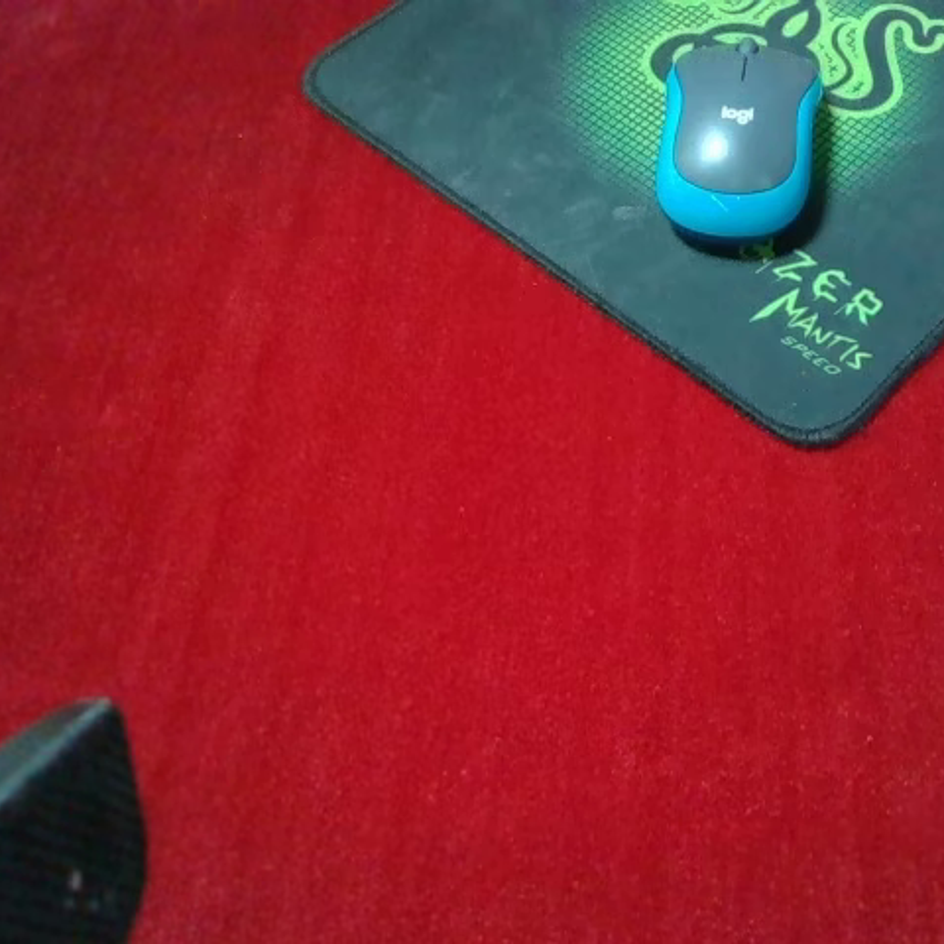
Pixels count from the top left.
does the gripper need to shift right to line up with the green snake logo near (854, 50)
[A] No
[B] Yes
B
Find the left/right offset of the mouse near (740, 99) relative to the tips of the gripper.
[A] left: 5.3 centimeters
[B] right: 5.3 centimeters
B
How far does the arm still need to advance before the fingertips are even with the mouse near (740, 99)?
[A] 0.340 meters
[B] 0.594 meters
A
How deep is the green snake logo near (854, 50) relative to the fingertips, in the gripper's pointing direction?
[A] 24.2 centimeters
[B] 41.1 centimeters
B
